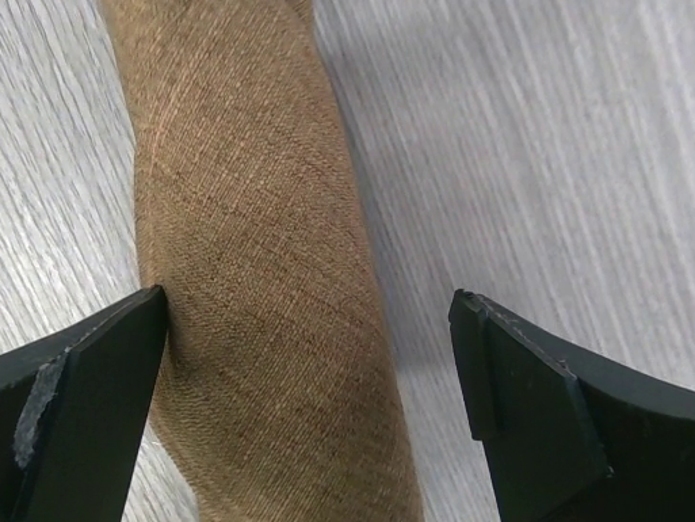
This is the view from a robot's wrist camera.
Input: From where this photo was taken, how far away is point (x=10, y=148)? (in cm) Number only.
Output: 15.6
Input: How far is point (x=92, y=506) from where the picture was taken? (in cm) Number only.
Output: 10.2
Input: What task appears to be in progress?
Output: Grasping or handling a piece of fabric.
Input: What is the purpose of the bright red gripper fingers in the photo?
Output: The gripper fingers are black, not red.
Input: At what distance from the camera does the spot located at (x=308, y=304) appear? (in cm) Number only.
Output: 13.5
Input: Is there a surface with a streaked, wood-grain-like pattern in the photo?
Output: Yes, a surface with a streaked, wood-grain-like pattern is visible.
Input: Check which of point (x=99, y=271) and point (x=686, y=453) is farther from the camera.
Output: point (x=99, y=271)
